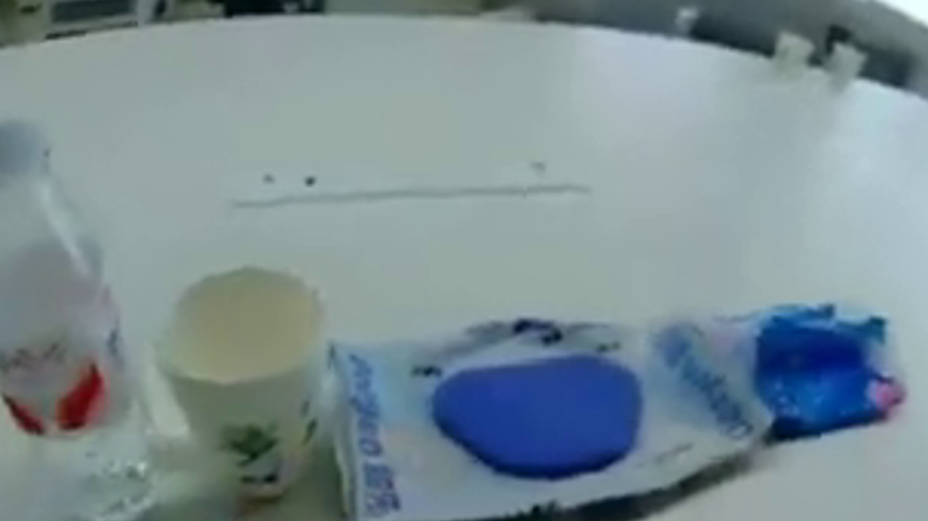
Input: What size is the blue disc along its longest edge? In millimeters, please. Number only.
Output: 103
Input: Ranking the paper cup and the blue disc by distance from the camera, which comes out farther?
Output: blue disc
